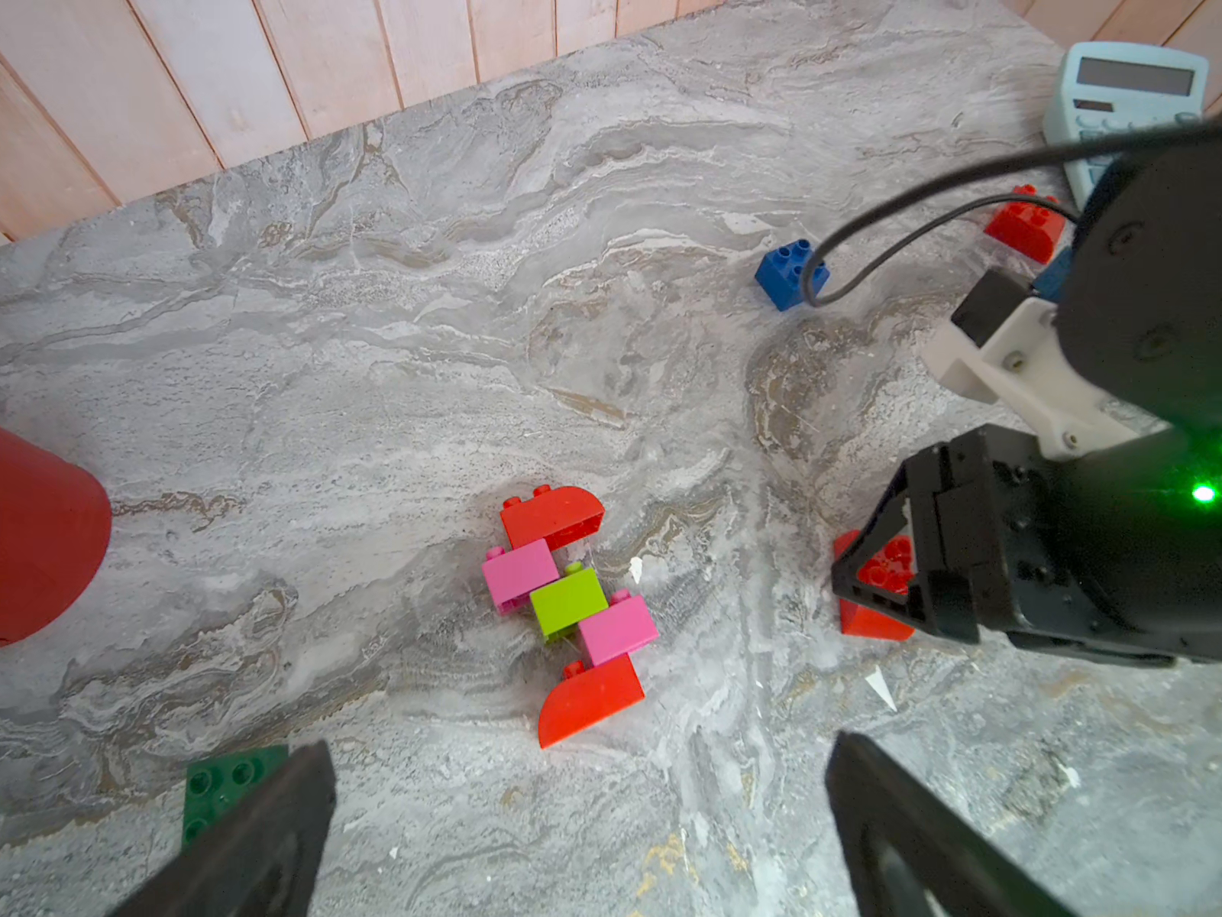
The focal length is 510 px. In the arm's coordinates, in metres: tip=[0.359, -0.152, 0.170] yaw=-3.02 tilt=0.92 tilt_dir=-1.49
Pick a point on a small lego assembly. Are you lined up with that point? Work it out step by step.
Small lego assembly: pixel (597, 692)
Spot straight below the gripper: (565, 745)
Error right in the picture ≈ 0.013 m
Error up in the picture ≈ 0.019 m
Picture right, in the arm's axes = (cos(yaw), sin(yaw)) = (cos(-3.02), sin(-3.02)) = (-0.993, -0.121)
Picture up, in the arm's axes = (-sin(yaw), cos(yaw)) = (0.121, -0.993)
Move = error right × picture right + error up × picture up = 0.013 × (-0.993, -0.121) + 0.019 × (0.121, -0.993) = (-0.011, -0.020) m
Goal = tip + move = (0.359, -0.152) + (-0.011, -0.020) = (0.348, -0.172) m
Length of the move = √((-0.011)² + (-0.020)²) = 0.023 m
Lined up (within 0.02 m)? 0.023 ≥ 0.02, so no
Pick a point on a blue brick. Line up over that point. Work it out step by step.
Blue brick: pixel (780, 265)
Spot straight below the gripper: (565, 745)
Error right in the picture ≈ 0.138 m
Error up in the picture ≈ 0.258 m
Picture right, in the arm's axes = (cos(yaw), sin(yaw)) = (cos(-3.02), sin(-3.02)) = (-0.993, -0.121)
Picture up, in the arm's axes = (-sin(yaw), cos(yaw)) = (0.121, -0.993)
Move = error right × picture right + error up × picture up = 0.138 × (-0.993, -0.121) + 0.258 × (0.121, -0.993) = (-0.106, -0.273) m
Goal = tip + move = (0.359, -0.152) + (-0.106, -0.273) = (0.253, -0.425) m
Length of the move = √((-0.106)² + (-0.273)²) = 0.293 m
Lined up already (within 0.02 m)? 0.293 ≥ 0.02, so no
